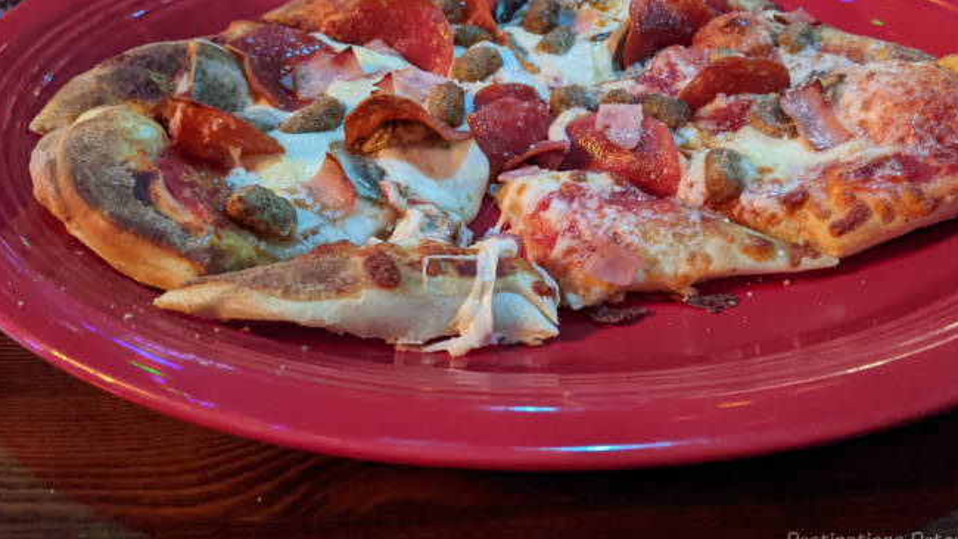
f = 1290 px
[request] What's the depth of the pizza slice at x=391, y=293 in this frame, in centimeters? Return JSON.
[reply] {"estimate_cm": 27.3}
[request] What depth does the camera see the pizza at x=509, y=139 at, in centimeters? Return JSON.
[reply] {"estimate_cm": 33.2}
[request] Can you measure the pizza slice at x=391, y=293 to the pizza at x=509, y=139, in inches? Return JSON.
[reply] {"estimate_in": 2.8}
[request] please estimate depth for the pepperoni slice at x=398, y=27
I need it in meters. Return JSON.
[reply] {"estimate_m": 0.370}
